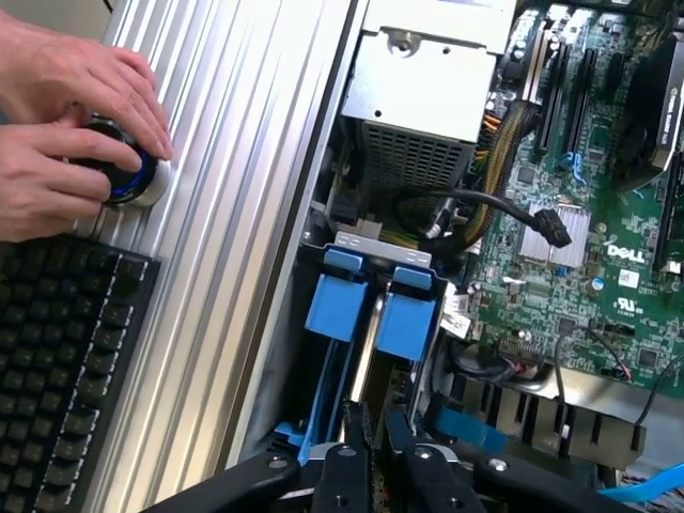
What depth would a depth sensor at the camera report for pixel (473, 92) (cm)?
18.8 cm.
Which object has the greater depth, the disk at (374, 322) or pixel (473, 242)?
Pixel (473, 242).
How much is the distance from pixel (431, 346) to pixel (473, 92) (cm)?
11.6 cm.
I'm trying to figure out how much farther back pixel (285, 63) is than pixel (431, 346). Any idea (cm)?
19.9 cm.
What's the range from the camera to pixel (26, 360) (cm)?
33.1 cm.
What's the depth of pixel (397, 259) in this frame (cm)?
19.0 cm.
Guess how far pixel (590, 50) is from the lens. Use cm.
32.6 cm.
